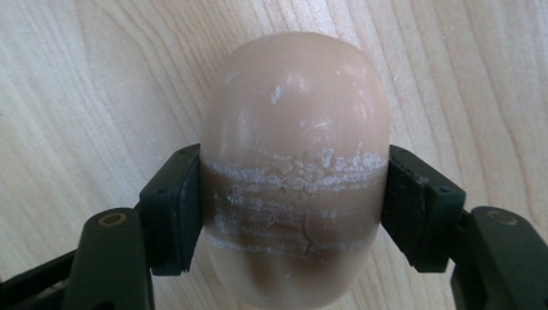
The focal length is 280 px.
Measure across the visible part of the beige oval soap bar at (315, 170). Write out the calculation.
True size ~ 5.5 cm
Edge pixels: (200, 170), (385, 170)
Size in the image = 385 - 200 = 185 px
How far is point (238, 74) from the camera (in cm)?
7.5
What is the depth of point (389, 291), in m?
0.124
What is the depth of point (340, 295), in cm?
8.8
